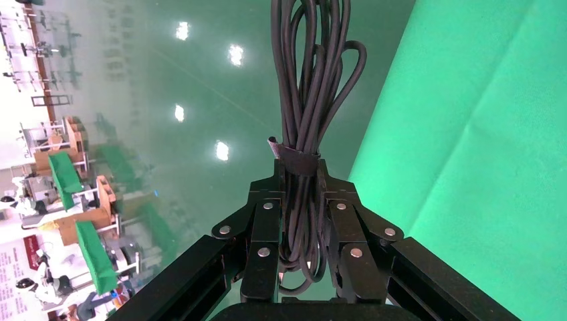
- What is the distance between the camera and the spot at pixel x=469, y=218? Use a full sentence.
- The camera is separated from the spot at pixel x=469, y=218 by 35.5cm.
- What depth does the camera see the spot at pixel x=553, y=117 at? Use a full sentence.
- The camera is separated from the spot at pixel x=553, y=117 by 28.2cm.
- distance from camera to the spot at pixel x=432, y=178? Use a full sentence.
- The distance between the lens and the spot at pixel x=432, y=178 is 37.6cm.
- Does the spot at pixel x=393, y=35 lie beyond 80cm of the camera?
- Nope
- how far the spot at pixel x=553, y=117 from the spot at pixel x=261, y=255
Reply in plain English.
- Straight-line distance, the spot at pixel x=553, y=117 to the spot at pixel x=261, y=255: 33.8cm.
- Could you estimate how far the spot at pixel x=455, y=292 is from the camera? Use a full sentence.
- In this image, the depth of the spot at pixel x=455, y=292 is roughly 8.2cm.
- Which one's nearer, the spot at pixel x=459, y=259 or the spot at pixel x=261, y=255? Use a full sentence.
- Measured from the camera, the closer of the spot at pixel x=459, y=259 and the spot at pixel x=261, y=255 is the spot at pixel x=261, y=255.
